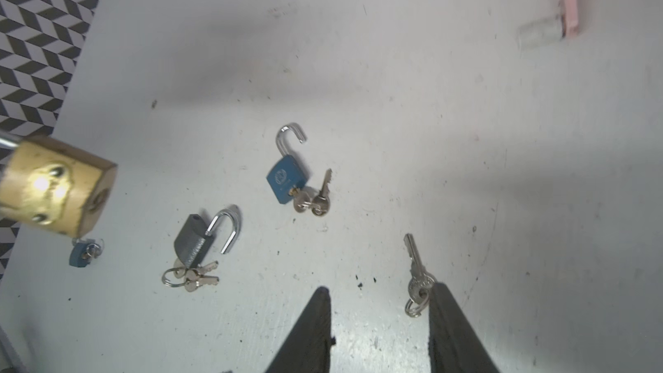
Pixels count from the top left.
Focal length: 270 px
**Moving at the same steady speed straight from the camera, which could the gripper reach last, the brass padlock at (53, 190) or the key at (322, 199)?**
the key

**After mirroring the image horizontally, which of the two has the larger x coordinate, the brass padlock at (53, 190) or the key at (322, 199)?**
the brass padlock

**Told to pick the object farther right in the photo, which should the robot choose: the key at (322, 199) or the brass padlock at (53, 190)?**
the key

